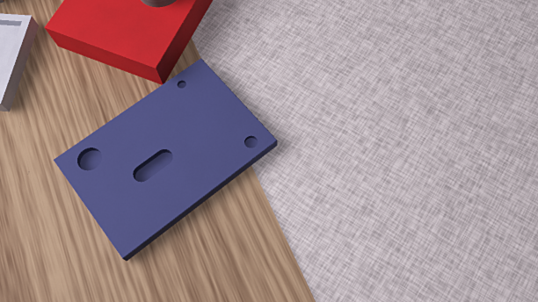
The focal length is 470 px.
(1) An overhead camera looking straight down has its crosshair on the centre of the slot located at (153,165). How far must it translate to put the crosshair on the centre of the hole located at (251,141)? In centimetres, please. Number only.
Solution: 9
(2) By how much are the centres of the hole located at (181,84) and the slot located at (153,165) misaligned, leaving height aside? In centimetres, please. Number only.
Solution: 9
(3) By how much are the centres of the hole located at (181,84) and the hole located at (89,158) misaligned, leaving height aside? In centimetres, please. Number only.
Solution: 11
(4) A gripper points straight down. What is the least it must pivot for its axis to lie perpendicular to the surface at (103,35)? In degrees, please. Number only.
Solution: 0
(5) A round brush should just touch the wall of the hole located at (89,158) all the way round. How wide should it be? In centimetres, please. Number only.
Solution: 2
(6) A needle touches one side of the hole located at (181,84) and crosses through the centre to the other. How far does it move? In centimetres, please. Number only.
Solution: 1
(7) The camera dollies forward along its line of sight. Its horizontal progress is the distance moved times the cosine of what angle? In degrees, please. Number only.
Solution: 67
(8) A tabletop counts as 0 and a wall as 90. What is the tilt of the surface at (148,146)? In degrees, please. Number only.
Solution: 0
